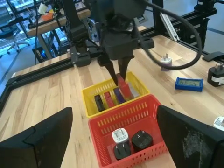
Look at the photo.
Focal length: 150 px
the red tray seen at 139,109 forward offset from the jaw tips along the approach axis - 20.3 cm
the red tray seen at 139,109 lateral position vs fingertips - 7.1 cm right
